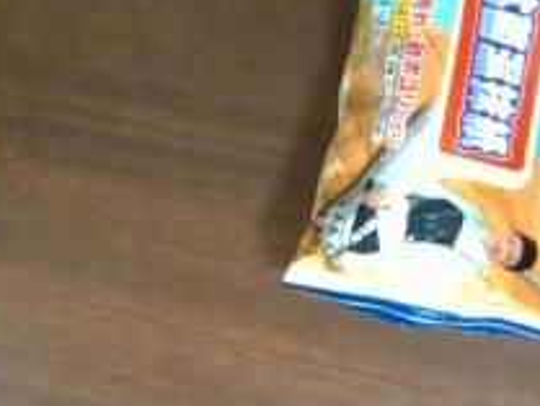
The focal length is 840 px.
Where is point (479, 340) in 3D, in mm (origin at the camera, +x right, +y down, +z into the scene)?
(96, 63, 384)

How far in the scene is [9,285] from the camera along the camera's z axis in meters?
0.376

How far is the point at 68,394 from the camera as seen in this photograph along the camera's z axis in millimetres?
376

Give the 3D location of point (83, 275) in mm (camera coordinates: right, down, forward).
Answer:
(-84, 33, 378)

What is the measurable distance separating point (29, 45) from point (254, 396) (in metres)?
0.189

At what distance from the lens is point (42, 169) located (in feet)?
1.240

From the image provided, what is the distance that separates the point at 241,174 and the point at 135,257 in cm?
6.1

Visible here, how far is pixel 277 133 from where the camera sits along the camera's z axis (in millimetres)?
383

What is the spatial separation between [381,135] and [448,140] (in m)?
0.028

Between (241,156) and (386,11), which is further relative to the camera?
(241,156)

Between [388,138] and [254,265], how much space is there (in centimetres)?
8.5

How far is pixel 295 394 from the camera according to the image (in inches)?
14.97

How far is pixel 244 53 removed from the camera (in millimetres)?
383

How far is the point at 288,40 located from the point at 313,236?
9.3 centimetres

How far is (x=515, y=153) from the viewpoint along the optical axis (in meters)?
0.355

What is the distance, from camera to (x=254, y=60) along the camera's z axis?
0.383 m

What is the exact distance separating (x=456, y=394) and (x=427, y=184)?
104mm

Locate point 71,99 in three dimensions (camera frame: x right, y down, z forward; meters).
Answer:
(-0.090, -0.046, 0.379)

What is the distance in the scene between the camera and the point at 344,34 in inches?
15.18

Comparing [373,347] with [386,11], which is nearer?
[386,11]
